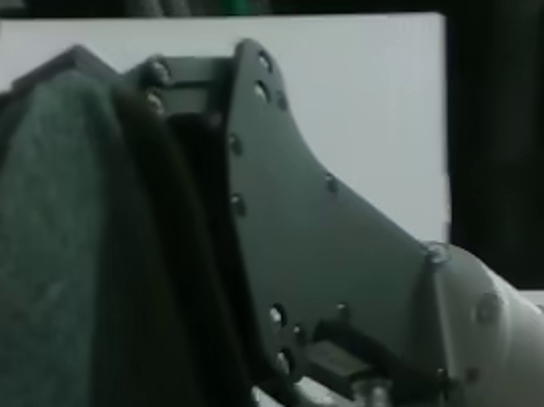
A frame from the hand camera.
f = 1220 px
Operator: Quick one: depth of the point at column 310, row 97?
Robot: 102.8 centimetres.
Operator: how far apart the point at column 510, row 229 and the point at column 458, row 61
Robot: ~83.6 centimetres
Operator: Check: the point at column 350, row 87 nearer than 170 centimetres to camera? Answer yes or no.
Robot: yes
